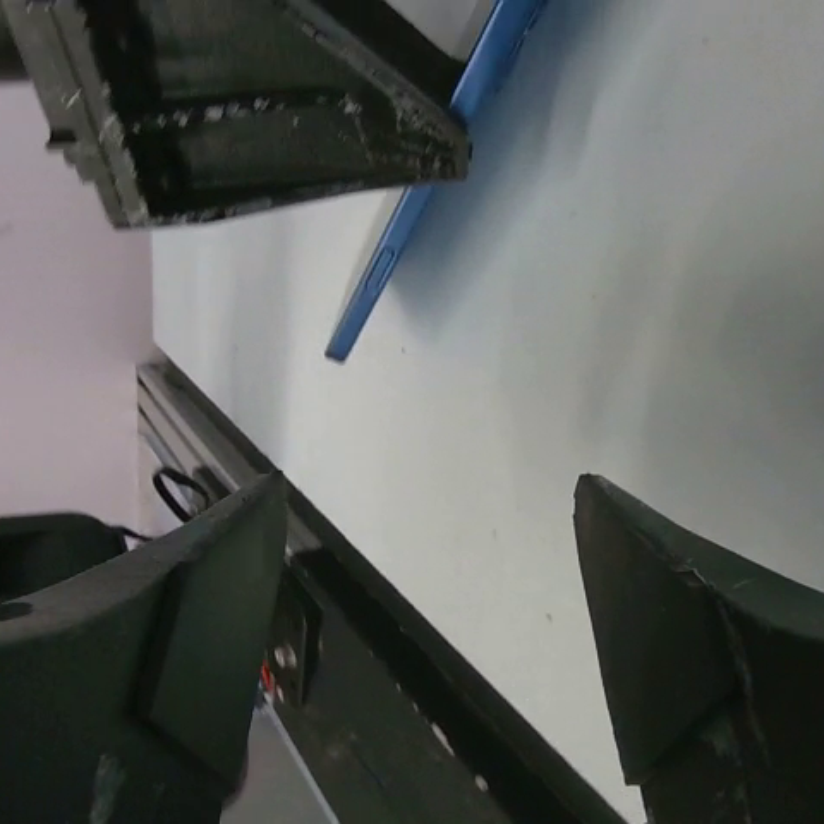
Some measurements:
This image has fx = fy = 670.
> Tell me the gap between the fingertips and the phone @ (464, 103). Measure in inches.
around 4in
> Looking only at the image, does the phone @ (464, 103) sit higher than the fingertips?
yes
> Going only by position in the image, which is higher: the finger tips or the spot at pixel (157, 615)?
the finger tips
